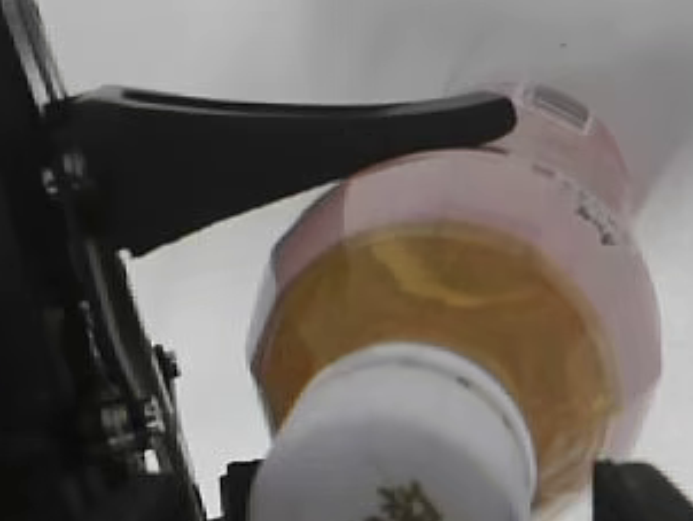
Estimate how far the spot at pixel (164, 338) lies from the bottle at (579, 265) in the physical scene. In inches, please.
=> 8.5
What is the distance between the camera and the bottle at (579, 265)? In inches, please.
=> 6.8
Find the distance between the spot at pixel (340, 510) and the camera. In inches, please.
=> 5.1
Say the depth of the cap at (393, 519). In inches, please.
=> 5.0
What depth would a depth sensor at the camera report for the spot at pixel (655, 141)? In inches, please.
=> 12.0
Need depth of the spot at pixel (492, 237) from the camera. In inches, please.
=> 6.7
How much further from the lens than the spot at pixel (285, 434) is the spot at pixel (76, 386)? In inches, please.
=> 2.2
